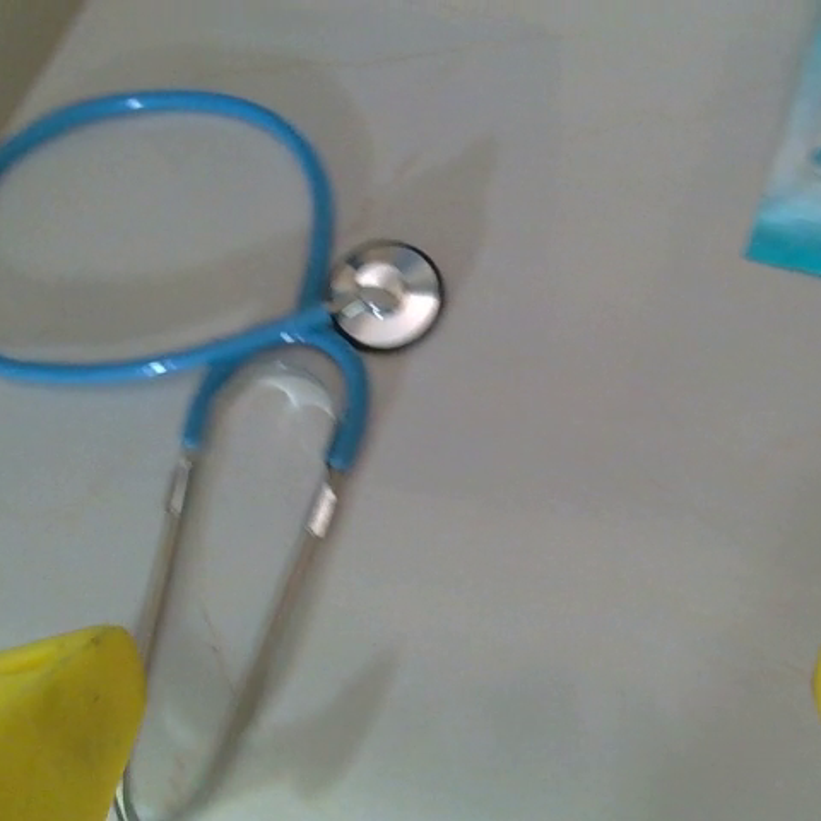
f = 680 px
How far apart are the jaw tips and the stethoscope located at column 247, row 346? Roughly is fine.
approx. 19 cm
